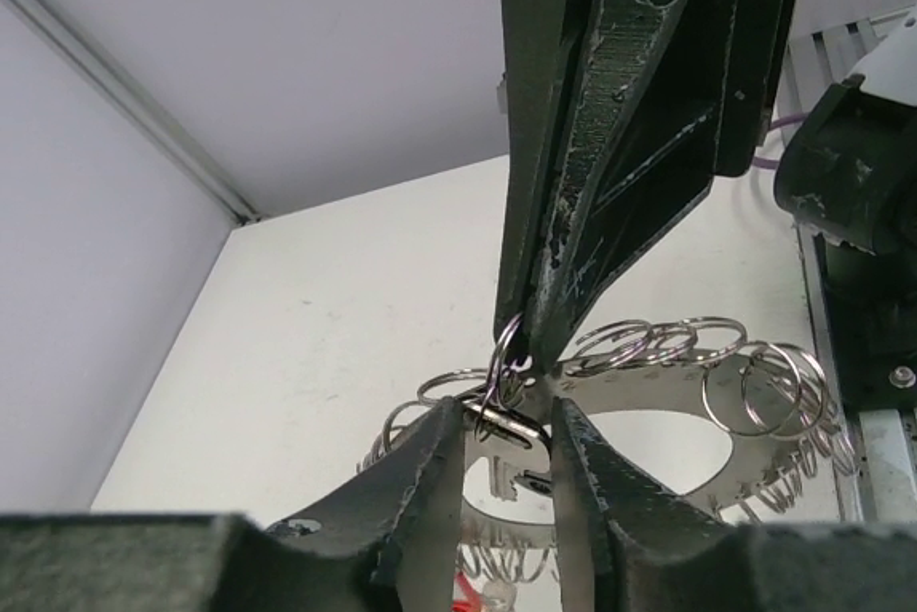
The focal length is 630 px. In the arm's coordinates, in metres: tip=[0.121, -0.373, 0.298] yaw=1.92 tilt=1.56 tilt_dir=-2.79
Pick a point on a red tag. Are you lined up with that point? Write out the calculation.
Red tag: at (467, 604)
Spot straight below the gripper: (512, 411)
Error right in the image ~ -0.154 m
Error up in the image ~ 0.043 m (measured in the arm's xy plane; from this camera angle, the point appears below the landing spot)
Image right, in the arm's axes = (cos(yaw), sin(yaw)) = (cos(1.92), sin(1.92)) = (-0.342, 0.940)
Image up, in the arm's axes = (-sin(yaw), cos(yaw)) = (-0.940, -0.342)
Move = error right * image right + error up * image up = -0.154 * (-0.342, 0.940) + 0.043 * (-0.940, -0.342) = (0.012, -0.159) m
New position = tip + move = (0.121, -0.373) + (0.012, -0.159) = (0.133, -0.532) m
Distance to move = sqrt(0.012**2 + (-0.159)**2) = 0.159 m
Lined up (within 0.02 m)? 0.159 >= 0.02, so no
